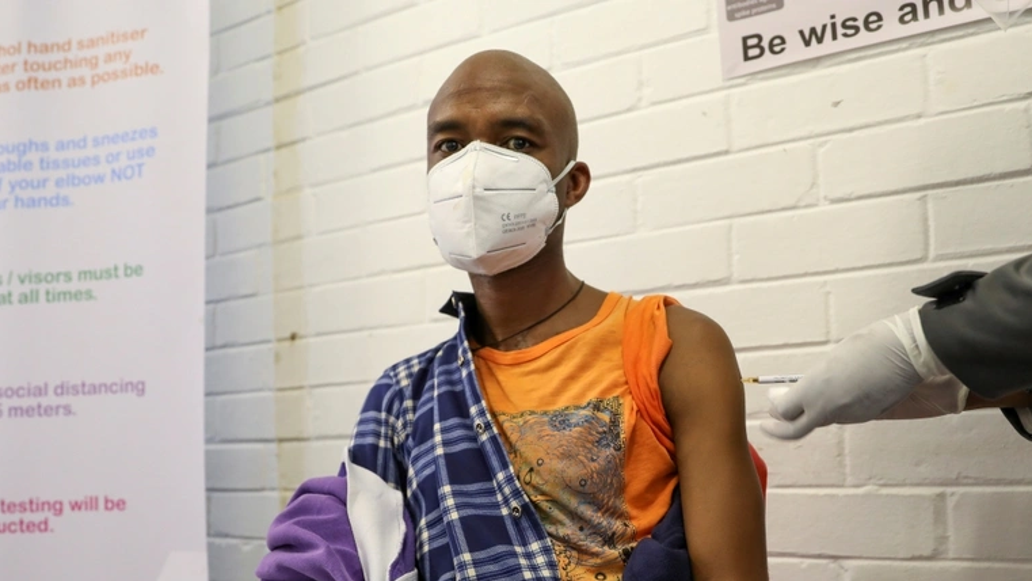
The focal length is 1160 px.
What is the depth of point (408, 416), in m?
1.24
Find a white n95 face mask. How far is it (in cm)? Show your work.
Location: (491, 208)
Edges: (430, 219), (556, 196)
Size in the image = √((556 - 430)² + (219 - 196)²) = 128 px
True size ≈ 13.6 cm
Distance from the camera = focal length × true size / size in the image = 1160 × 13.6 / 128 = 123.2 cm
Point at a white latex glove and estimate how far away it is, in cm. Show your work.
Location: (869, 382)
Edges: (761, 422), (940, 363)
Size in the image = √((940 - 761)² + (422 - 363)²) = 188 px
True size ≈ 18.5 cm
Distance from the camera = focal length × true size / size in the image = 1160 × 18.5 / 188 = 114.1 cm
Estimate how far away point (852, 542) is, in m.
1.44
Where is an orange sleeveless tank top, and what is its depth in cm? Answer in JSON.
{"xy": [589, 435], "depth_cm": 114.8}
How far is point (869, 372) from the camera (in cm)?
111.9
